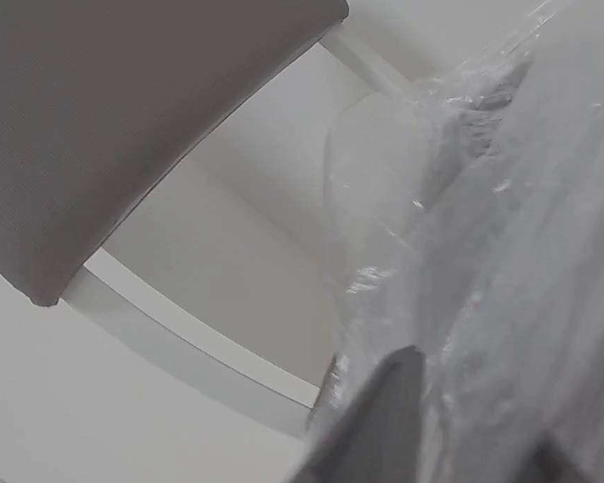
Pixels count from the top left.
(1) How far away from the viewer does the spot at column 256, row 186 sit? [millimeters] Leave out the unit.
Solution: 564
(2) Give me the depth of the spot at column 348, row 89. [millimeters] Leave out the unit.
Solution: 499
(3) What distance separates the spot at column 301, row 22 from the camera? [millimeters] Leave out the unit.
Solution: 308
